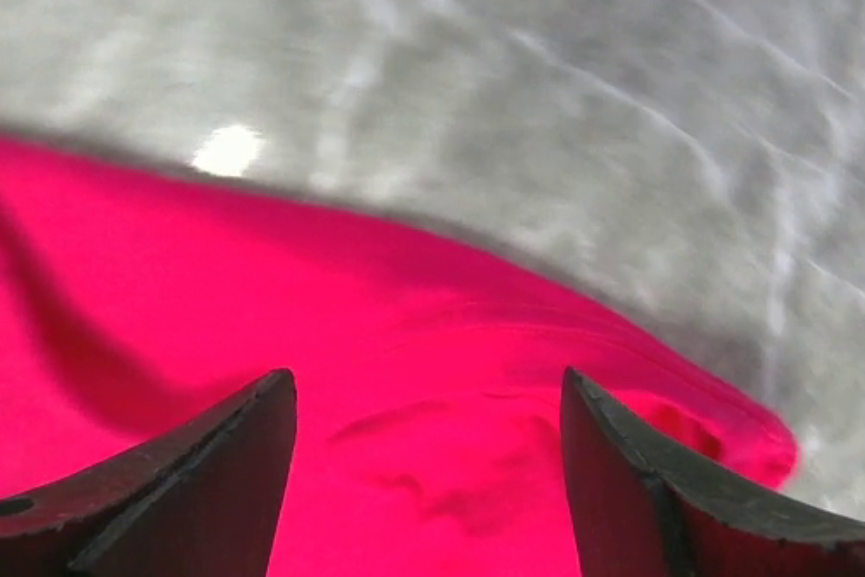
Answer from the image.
Question: Which way is the red cloth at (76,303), left or right of the gripper jaws?
Answer: Left.

Question: fingertips to the red cloth, forward component along the tool axis only? A rough figure will do.
Answer: Roughly 5 cm.

